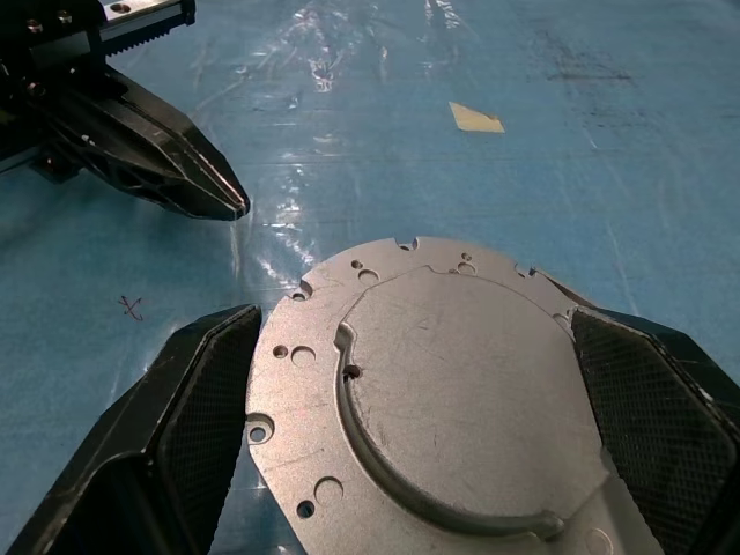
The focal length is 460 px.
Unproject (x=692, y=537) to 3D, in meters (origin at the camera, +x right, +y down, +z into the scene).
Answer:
(0.045, 0.035, 0.062)

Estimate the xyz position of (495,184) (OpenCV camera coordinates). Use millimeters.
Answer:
(62, -45, 210)

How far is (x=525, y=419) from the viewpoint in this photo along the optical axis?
3.35 inches

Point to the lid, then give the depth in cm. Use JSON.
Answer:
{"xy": [433, 399], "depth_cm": 8.6}

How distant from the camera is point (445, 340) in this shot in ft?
0.309

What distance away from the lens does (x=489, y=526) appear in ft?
0.239

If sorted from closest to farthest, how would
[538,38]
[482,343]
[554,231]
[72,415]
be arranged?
[482,343] < [72,415] < [554,231] < [538,38]

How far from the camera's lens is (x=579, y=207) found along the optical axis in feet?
0.666

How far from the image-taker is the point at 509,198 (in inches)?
8.04

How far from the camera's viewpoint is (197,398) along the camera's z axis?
7.0cm

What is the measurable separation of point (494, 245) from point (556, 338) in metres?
0.092

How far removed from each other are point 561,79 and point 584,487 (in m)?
0.271

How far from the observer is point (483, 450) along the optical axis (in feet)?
0.264

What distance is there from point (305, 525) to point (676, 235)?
201 mm

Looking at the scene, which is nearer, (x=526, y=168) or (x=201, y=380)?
(x=201, y=380)

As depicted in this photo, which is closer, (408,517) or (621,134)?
(408,517)

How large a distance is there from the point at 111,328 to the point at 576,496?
0.142 m

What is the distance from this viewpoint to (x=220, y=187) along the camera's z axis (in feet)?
0.468
